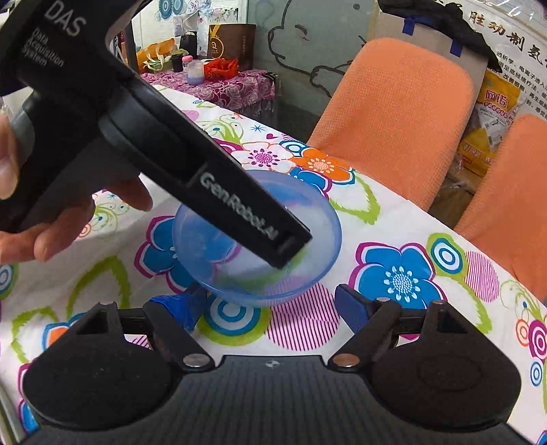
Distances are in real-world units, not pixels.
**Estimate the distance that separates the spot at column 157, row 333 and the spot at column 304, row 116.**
146.7 cm

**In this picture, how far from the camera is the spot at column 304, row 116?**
136.6 cm

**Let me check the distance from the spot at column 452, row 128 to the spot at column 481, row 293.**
44.6 cm

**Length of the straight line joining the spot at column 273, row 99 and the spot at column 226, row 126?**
113.5 cm

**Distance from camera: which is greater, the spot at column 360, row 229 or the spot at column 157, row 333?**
the spot at column 360, row 229

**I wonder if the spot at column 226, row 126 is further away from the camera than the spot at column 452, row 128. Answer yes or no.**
no

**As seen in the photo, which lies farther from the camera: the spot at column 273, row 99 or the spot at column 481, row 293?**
the spot at column 273, row 99

